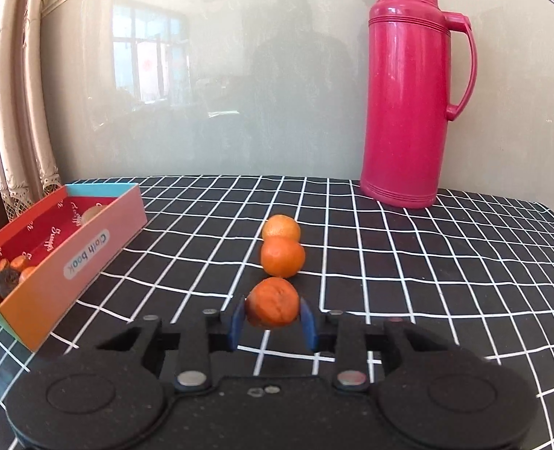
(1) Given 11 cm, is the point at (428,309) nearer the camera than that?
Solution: No
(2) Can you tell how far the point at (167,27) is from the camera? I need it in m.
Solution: 0.392
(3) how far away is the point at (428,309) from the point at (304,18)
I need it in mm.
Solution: 461
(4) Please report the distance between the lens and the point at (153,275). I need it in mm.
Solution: 244
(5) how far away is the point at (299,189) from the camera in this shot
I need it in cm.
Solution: 41.9
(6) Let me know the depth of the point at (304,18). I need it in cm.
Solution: 36.0
